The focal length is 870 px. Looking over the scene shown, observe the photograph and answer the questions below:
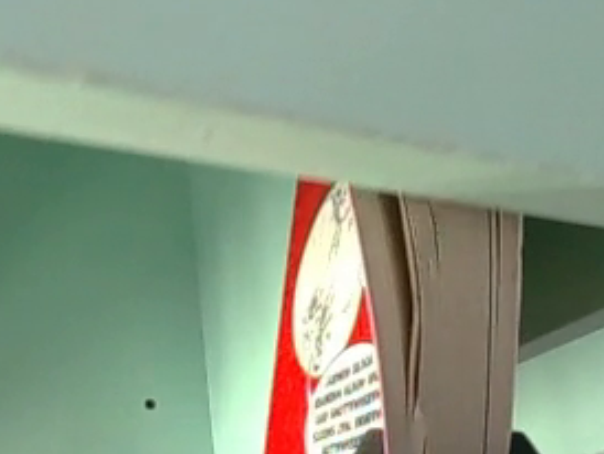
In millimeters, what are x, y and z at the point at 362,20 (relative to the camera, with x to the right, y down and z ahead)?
(7, -22, 98)

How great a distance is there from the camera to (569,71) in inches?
4.26

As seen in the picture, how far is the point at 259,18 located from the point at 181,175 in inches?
14.61

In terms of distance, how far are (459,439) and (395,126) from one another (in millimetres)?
41

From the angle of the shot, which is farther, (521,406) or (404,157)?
(521,406)

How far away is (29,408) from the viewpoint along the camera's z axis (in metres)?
0.387

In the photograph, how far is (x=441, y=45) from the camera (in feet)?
0.332

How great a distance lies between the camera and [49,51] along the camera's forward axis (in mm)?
84

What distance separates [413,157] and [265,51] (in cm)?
2.0

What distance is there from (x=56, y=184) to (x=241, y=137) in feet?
1.176

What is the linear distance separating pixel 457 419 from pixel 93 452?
0.310 metres

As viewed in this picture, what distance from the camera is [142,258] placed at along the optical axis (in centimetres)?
43.7

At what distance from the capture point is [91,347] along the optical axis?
41.0 centimetres

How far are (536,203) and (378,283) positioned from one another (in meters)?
0.023

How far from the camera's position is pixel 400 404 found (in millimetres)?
109

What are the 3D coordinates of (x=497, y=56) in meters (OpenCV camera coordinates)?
(0.023, -0.020, 0.104)

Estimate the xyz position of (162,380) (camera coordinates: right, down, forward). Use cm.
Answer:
(-6.4, 7.2, 41.5)

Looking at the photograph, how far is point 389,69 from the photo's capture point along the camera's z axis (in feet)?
0.320

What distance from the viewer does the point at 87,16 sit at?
0.283 feet
